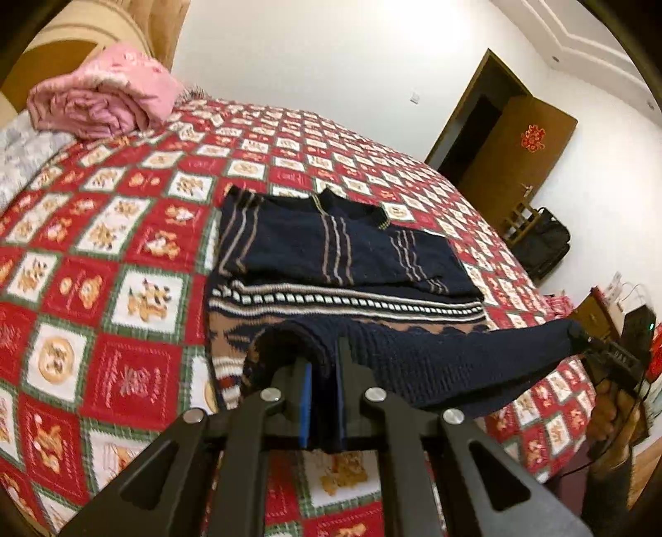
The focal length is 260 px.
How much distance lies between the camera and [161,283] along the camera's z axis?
244 millimetres

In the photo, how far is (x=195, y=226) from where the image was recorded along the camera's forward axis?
0.327 meters

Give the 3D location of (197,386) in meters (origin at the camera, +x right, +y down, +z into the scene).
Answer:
(-0.112, 0.093, 0.191)

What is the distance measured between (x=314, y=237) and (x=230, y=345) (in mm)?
209

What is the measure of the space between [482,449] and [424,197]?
927 mm

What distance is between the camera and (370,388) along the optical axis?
0.275 ft

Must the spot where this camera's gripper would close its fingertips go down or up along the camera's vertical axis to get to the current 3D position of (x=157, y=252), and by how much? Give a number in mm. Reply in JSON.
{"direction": "up", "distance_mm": 72}

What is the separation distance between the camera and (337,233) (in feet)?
1.301

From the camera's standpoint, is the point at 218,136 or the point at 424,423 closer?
the point at 424,423

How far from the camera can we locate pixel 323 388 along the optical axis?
0.340 ft

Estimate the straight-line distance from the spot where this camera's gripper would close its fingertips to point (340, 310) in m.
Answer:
0.180

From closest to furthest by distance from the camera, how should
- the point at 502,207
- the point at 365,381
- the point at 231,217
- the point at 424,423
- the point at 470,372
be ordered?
the point at 424,423 → the point at 365,381 → the point at 470,372 → the point at 231,217 → the point at 502,207

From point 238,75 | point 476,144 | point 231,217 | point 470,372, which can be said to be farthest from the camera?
point 476,144

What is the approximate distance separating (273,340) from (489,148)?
11.175 feet

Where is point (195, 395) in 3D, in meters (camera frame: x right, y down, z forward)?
(-0.112, 0.099, 0.185)

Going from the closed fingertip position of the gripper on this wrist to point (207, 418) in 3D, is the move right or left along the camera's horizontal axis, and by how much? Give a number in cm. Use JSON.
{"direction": "left", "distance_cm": 3.9}

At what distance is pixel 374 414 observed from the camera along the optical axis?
0.243 feet

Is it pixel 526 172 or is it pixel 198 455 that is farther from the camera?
pixel 526 172

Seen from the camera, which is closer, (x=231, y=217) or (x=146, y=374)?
(x=146, y=374)

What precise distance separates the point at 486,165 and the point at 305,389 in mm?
3299

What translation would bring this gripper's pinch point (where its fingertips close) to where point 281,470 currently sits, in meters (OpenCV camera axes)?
(-0.035, 0.121, 0.034)

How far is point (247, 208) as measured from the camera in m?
0.377

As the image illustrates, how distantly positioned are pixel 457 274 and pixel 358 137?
108.3 cm

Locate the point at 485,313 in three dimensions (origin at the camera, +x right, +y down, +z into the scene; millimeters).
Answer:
(342, 68, 455)

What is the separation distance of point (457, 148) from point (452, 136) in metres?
0.246

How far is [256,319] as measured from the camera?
25.3 cm

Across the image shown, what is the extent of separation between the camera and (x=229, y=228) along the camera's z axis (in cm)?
32.3
